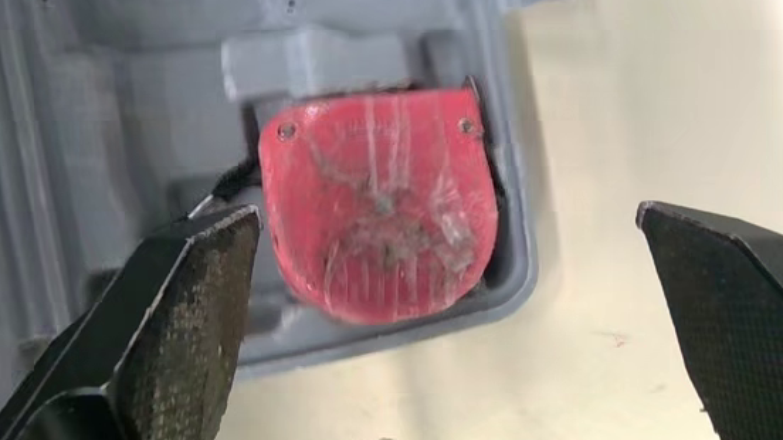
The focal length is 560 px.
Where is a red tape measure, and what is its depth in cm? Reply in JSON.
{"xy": [376, 217], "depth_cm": 13.9}
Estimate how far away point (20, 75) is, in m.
0.13
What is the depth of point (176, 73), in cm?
15.2
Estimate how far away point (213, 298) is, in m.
0.08
